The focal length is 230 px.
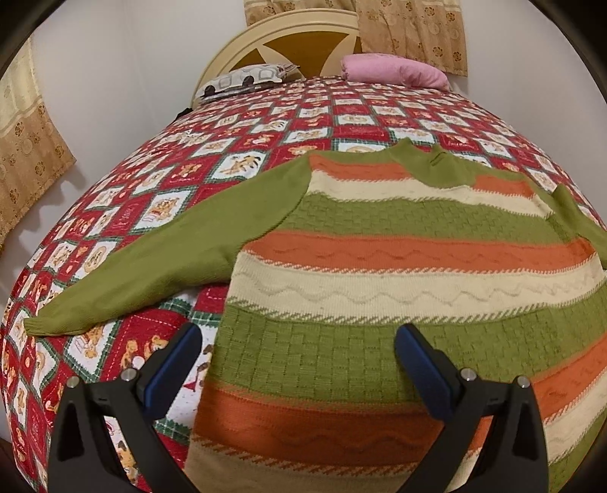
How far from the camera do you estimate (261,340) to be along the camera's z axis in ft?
0.423

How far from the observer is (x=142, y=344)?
0.489ft

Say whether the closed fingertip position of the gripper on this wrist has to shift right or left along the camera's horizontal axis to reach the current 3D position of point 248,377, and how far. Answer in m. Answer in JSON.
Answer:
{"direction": "left", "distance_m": 0.026}

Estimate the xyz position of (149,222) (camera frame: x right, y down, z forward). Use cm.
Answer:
(-20.1, -4.9, 26.9)

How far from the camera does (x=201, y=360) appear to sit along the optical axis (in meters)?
0.134

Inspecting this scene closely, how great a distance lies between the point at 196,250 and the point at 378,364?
0.164 m

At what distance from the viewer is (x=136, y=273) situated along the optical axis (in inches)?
7.35

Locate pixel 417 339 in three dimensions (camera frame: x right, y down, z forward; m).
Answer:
(0.055, 0.037, 0.090)

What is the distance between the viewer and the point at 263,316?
13.8cm

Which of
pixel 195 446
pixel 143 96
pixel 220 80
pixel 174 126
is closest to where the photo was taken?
pixel 195 446

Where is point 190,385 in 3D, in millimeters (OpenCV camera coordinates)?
(-68, 82, 122)

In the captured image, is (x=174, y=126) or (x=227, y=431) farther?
(x=174, y=126)

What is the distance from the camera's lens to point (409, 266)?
5.81 inches

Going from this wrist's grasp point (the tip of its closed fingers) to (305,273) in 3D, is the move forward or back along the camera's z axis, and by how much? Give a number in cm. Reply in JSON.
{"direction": "forward", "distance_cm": 2.6}

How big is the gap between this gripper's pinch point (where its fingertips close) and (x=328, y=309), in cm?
2.1

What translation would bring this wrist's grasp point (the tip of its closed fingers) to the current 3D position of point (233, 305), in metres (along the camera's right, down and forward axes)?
(-0.039, -0.005, 0.008)

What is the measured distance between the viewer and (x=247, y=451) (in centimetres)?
8.5

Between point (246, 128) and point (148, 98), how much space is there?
1.838 m

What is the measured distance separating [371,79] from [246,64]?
936 mm

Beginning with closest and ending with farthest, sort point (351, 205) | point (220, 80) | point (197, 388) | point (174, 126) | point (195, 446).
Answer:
1. point (195, 446)
2. point (197, 388)
3. point (351, 205)
4. point (174, 126)
5. point (220, 80)

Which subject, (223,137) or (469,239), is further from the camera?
(223,137)

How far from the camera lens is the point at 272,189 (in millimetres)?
235

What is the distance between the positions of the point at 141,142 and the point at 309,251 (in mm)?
2117

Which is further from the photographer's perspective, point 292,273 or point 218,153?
point 218,153

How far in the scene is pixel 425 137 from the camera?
30.6cm

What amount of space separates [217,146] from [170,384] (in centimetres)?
43.5

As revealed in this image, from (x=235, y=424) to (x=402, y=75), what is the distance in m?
1.260
